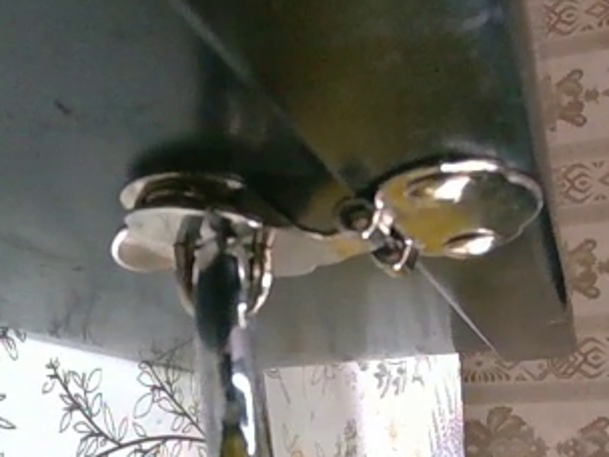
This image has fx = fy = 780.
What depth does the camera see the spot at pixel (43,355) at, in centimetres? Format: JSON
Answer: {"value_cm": 13.9}
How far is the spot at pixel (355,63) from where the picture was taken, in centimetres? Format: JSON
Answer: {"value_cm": 5.4}
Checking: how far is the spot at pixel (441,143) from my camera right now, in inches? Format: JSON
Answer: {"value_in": 2.6}
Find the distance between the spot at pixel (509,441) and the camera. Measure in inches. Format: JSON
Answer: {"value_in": 24.6}
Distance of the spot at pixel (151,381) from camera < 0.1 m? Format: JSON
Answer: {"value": false}
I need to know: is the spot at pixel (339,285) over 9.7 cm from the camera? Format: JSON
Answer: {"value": true}
